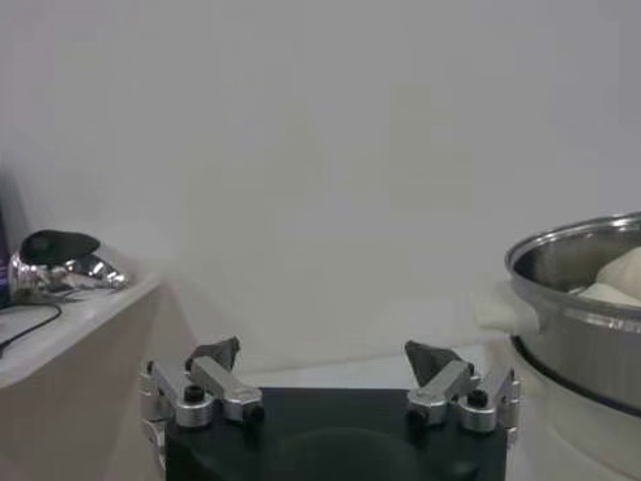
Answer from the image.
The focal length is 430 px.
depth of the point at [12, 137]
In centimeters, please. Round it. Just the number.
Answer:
72
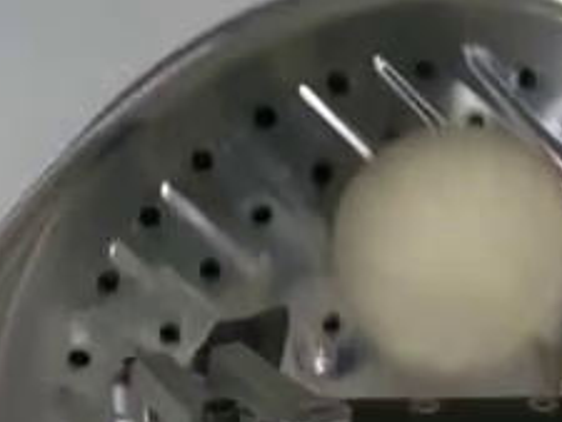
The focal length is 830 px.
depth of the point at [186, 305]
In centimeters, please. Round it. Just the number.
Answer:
28
